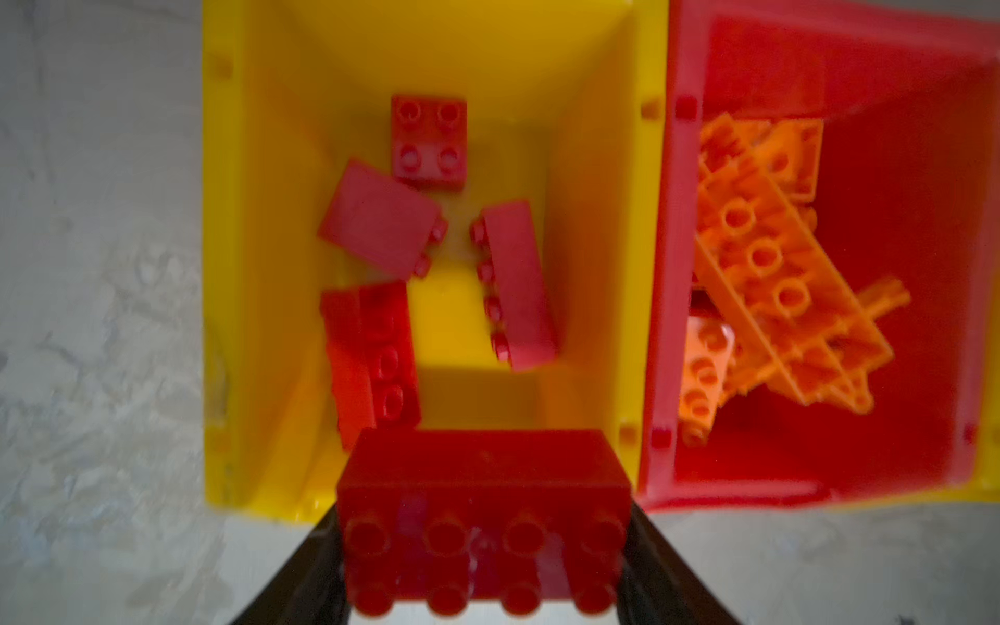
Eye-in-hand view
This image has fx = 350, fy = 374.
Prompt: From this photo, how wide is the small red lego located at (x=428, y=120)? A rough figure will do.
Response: Around 3 centimetres, I'd say.

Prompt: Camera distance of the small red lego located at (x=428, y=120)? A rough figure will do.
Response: Around 15 centimetres.

